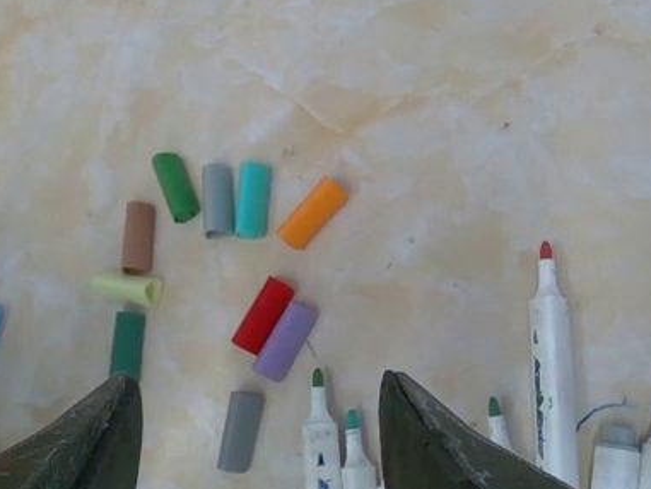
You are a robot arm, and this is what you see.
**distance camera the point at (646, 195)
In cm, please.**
25.7 cm.

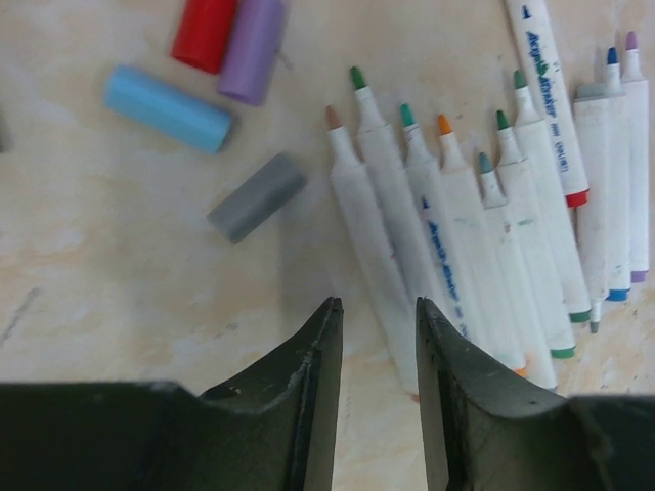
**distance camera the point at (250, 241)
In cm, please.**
14.3 cm.

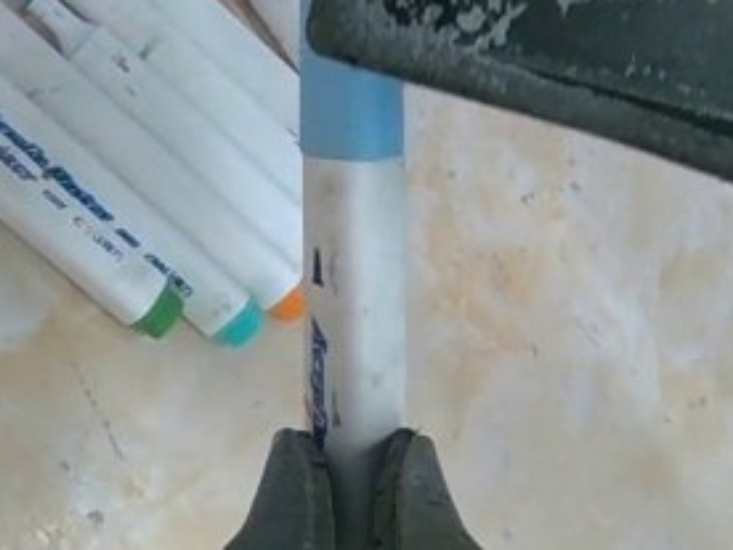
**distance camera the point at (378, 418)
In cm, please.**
13.7 cm.

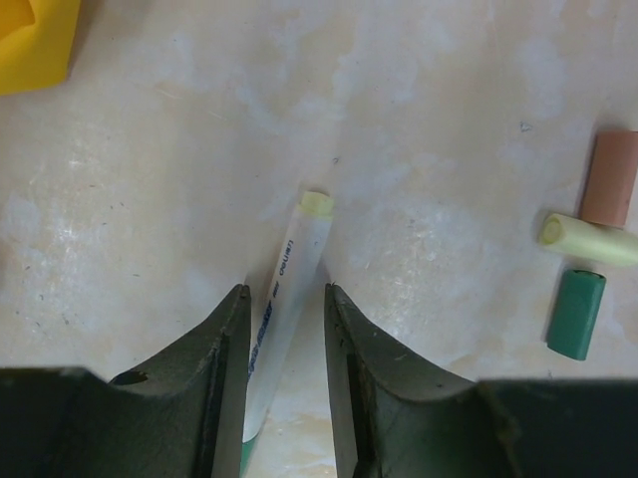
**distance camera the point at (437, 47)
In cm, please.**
13.8 cm.

